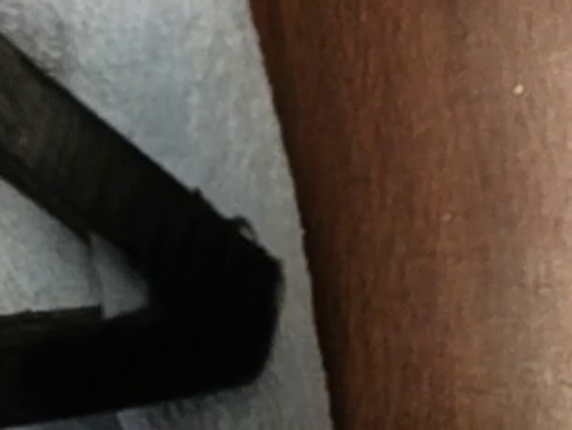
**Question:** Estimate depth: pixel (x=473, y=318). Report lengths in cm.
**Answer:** Roughly 9.8 cm.

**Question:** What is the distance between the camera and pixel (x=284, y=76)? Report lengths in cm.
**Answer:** Roughly 10.8 cm.

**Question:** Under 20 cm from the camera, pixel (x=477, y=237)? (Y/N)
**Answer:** Y.

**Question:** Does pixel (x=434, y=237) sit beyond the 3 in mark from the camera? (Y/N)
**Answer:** Y.

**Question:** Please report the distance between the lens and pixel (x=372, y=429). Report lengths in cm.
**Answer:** Roughly 10.0 cm.

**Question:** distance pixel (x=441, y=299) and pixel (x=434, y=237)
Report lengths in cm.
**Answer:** Roughly 1.0 cm.

